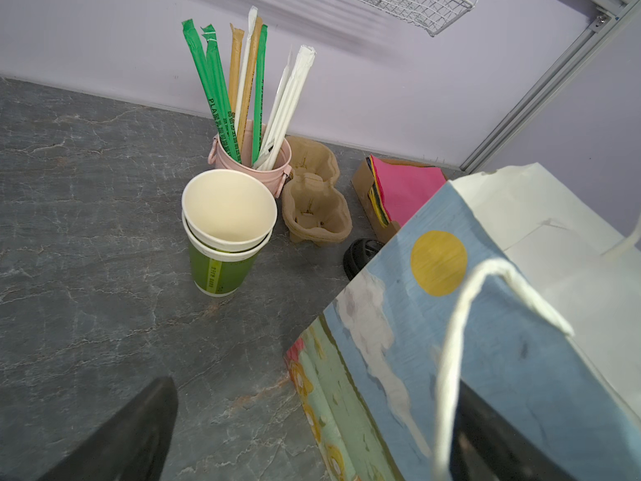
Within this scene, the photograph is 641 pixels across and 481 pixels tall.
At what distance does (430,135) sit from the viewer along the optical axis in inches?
29.40

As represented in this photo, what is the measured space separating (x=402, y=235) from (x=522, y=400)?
85mm

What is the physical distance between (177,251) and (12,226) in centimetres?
17.3

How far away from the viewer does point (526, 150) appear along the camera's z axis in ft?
2.415

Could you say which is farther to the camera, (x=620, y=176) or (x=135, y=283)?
(x=620, y=176)

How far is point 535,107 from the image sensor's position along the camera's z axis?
71.1cm

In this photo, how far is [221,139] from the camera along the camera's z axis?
1.070 ft

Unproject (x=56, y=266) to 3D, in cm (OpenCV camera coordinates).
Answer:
(-28.7, 2.6, 28.2)

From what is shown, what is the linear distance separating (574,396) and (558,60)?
82.4 cm

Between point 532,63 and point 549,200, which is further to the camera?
point 532,63

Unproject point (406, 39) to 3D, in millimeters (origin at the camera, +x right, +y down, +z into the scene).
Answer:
(162, -362, 544)

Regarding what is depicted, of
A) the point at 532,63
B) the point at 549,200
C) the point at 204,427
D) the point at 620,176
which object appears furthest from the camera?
the point at 532,63

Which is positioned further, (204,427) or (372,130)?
(372,130)

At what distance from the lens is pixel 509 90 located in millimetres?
695

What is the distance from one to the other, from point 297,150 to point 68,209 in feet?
1.130

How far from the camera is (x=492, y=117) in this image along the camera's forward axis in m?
0.748

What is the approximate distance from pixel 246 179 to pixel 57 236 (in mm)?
231

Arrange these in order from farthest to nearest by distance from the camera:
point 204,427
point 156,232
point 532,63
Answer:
1. point 532,63
2. point 156,232
3. point 204,427

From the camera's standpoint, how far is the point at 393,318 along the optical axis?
0.178 metres

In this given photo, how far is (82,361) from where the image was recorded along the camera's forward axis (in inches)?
9.81

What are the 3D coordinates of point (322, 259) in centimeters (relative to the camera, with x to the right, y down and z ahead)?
(0.2, 2.8, 43.3)

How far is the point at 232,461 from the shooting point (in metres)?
0.257

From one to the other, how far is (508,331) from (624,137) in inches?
28.69
